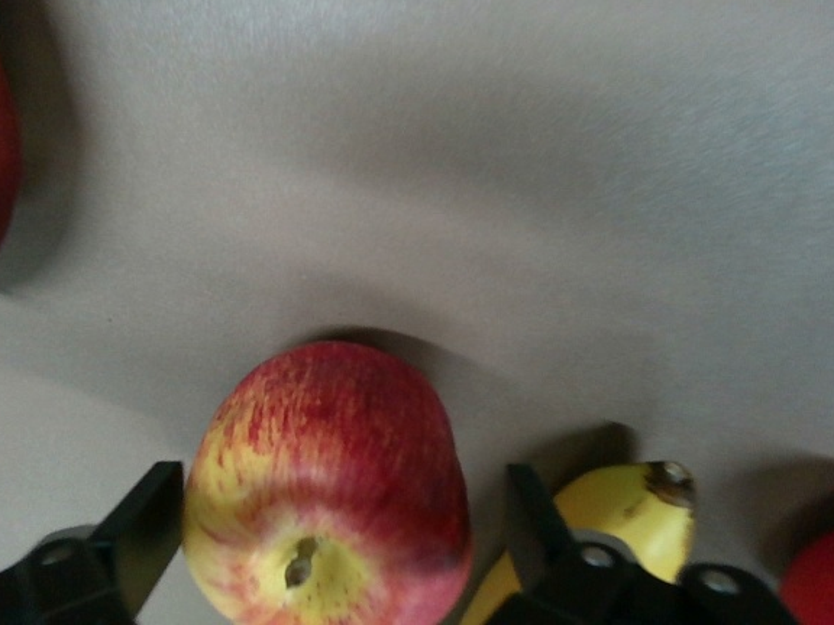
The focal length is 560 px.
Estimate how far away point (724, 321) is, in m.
0.161
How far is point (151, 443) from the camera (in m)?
0.196
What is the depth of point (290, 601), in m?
0.127
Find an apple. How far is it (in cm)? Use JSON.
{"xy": [332, 486], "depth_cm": 11.9}
